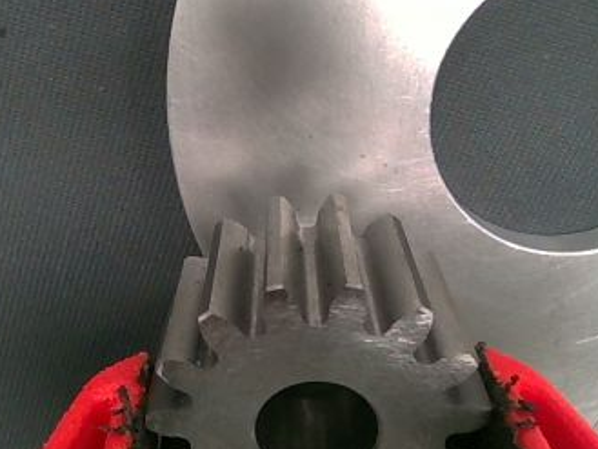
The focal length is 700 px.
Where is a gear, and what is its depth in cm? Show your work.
Position in the image: (364, 382)
Edge pixels: (166, 336), (486, 418)
Size in pixels = sqrt((486 - 166)^2 + (418 - 336)^2) = 330 px
Actual size ≈ 3.9 cm
Distance = focal length * actual size / size in pixels = 700 * 3.9 / 330 = 8.3 cm
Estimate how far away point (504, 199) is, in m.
0.126
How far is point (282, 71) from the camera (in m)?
0.113
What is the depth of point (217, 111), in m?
0.116
